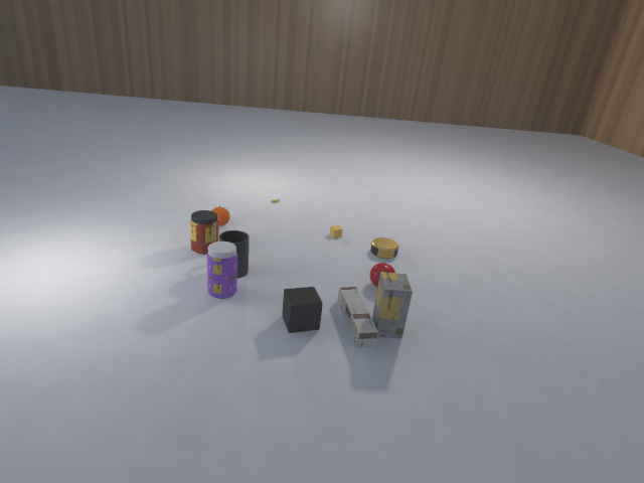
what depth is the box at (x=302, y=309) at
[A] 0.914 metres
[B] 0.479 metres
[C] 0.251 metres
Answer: A
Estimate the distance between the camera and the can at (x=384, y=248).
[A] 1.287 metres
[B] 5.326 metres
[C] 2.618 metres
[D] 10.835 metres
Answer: A
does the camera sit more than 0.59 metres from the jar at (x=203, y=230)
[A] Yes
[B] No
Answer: A
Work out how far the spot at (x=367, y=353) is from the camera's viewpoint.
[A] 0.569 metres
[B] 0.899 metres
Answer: B
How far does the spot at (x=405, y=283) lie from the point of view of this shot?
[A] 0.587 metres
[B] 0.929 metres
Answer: B
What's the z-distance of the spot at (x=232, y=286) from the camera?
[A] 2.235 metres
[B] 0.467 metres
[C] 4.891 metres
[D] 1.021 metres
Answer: D
